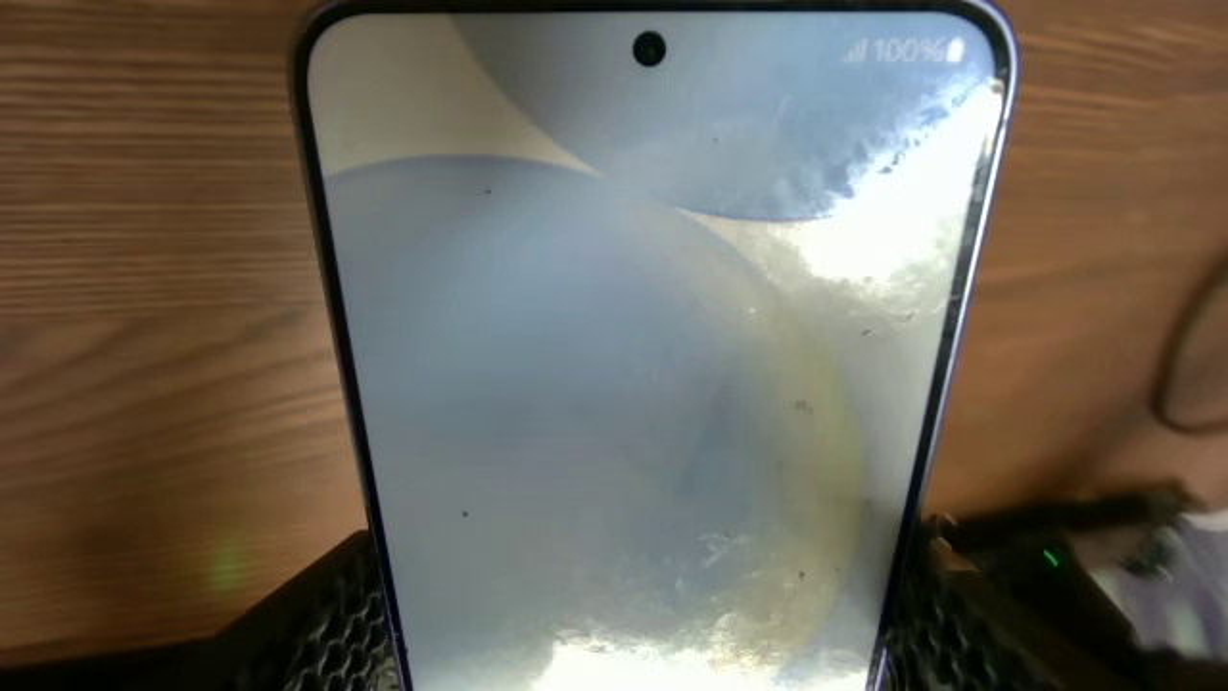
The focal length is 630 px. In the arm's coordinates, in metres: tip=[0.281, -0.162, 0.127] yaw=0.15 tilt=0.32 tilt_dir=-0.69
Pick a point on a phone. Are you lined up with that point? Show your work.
Phone: at (649, 194)
Where the gripper would land: (609, 567)
Gap right in the image ~ 0.007 m
Gap up in the image ~ 0.055 m
Image right, in the arm's axes = (cos(yaw), sin(yaw)) = (cos(0.15), sin(0.15)) = (0.989, 0.149)
Image up, in the arm's axes = (-sin(yaw), cos(yaw)) = (-0.149, 0.989)
Move = gap right * image right + gap up * image up = 0.007 * (0.989, 0.149) + 0.055 * (-0.149, 0.989) = (-0.001, 0.055) m
Goal = tip + move = (0.281, -0.162) + (-0.001, 0.055) = (0.280, -0.107) m
Distance to move = sqrt((-0.001)**2 + 0.055**2) = 0.055 m
Lined up (within 0.02 m)? 0.055 >= 0.02, so no
